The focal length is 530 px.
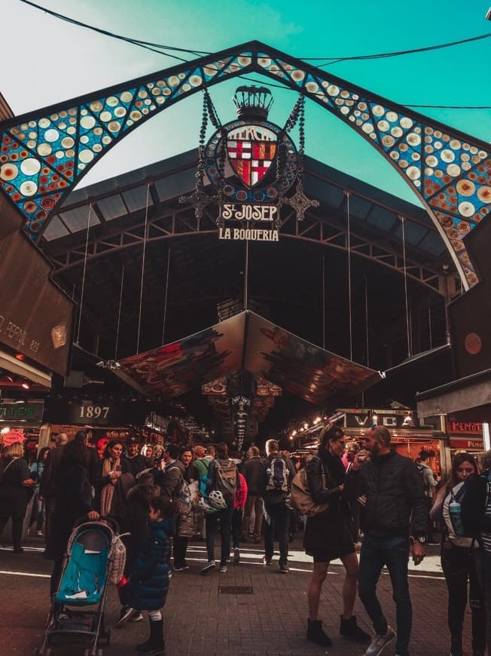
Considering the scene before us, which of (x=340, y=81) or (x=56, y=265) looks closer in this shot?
(x=340, y=81)

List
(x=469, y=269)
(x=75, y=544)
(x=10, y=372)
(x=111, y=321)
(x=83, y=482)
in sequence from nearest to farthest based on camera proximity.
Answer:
(x=75, y=544)
(x=83, y=482)
(x=10, y=372)
(x=469, y=269)
(x=111, y=321)

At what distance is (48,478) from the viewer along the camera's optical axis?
7.92 m

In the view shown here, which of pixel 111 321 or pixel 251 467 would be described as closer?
pixel 251 467

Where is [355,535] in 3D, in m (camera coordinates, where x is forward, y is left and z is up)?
(9.56, -1.99, -3.77)

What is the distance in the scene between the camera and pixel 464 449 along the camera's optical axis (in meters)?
16.9

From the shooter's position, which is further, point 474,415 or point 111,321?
point 111,321

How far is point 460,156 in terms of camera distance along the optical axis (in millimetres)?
8430

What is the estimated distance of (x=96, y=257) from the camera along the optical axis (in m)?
15.8

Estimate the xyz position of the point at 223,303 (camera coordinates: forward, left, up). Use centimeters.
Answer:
(2184, 92, 101)

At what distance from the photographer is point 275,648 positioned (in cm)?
416

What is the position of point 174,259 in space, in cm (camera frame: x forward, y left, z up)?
(1914, 259, 250)

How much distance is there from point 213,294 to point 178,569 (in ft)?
53.1

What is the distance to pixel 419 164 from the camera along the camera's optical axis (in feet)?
27.9

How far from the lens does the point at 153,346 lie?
86.1 feet

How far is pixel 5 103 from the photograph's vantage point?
40.7 ft

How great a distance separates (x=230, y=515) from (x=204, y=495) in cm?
50

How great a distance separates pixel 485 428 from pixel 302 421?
58.6 ft

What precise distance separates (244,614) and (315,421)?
16946 millimetres

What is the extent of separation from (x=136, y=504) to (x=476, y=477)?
3.13 meters

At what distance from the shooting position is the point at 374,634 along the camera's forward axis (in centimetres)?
452

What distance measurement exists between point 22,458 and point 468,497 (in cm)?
721

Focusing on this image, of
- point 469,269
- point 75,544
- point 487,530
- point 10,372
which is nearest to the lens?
point 487,530
